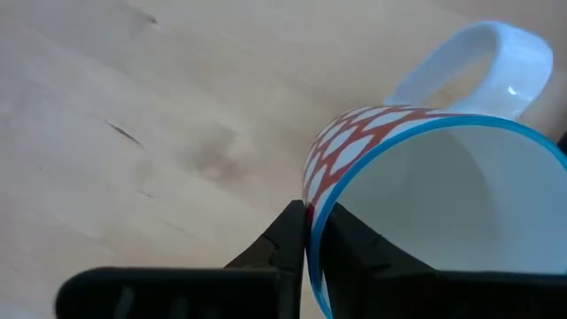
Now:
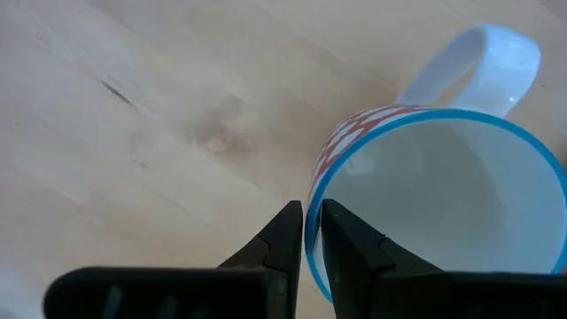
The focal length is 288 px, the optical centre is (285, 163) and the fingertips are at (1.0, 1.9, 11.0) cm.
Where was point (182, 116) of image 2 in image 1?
[181, 149]
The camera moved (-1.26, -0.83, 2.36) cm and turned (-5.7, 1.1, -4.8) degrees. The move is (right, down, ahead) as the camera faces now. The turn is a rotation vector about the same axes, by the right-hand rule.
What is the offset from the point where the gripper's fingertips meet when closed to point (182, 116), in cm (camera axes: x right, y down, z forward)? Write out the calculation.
Match in image 1: (181, 149)
Lens distortion: small
With the camera's turn undone = (181, 149) rotated by (5.7, -1.1, 4.8) degrees = (176, 111)
Shift in x = 176 − 182 = -6 px, too small to triangulate
Depth by eye ≈ 21.0 cm
Right of the camera = (x − centre x) × depth / focal length = (182 − 285) × 21.0 / 288 = -7.5 cm
Down from the camera = (y − centre y) × depth / focal length = (116 − 163) × 21.0 / 288 = -3.4 cm
Offset = (right, down, depth) − fingertips = (-7.5, -3.4, 21.0) − (1.0, 1.9, 11.0) = (-8.5, -5.3, 10.0) cm
Between the fingers? no
